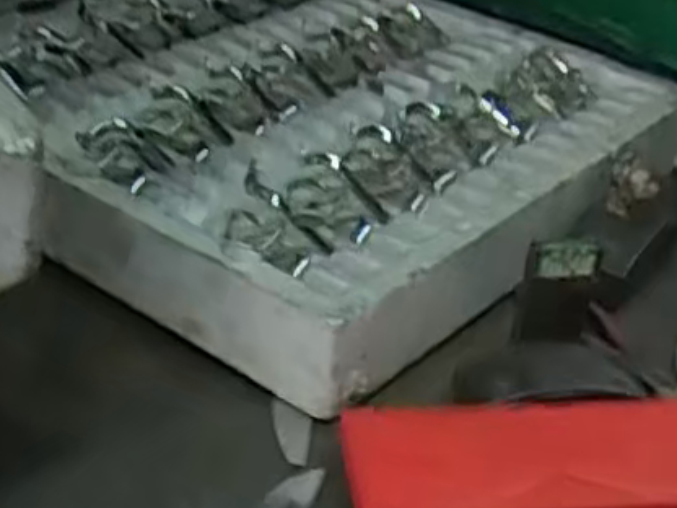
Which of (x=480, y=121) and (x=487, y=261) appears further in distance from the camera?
(x=480, y=121)

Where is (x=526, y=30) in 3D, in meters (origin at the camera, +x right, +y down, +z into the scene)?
(0.199, -0.237, 1.197)

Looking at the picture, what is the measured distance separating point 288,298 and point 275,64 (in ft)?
1.19

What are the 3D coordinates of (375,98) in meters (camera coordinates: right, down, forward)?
(0.033, -0.138, 1.003)

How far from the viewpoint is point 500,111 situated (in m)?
1.02

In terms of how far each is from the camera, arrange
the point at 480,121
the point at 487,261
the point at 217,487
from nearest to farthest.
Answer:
the point at 217,487
the point at 487,261
the point at 480,121

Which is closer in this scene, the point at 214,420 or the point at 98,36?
the point at 214,420

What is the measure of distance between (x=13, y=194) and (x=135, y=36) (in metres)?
0.66

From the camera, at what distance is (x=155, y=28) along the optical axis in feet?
3.66

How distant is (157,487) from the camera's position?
69.8 cm

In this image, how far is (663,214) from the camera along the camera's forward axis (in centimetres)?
95.7

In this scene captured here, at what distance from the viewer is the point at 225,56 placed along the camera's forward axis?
104.2cm

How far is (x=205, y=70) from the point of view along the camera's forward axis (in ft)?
3.32

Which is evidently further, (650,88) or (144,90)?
(650,88)

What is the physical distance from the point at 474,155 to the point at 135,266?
0.31 metres

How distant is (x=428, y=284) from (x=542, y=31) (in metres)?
0.53

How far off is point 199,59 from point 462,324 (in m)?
0.38

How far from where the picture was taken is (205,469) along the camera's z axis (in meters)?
0.73

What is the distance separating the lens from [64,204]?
0.83 meters

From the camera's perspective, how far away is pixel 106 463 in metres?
0.72

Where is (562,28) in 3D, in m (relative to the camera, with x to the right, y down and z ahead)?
(0.239, -0.240, 1.207)

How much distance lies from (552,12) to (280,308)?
0.65 metres

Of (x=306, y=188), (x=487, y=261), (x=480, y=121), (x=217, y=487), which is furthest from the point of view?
(x=480, y=121)
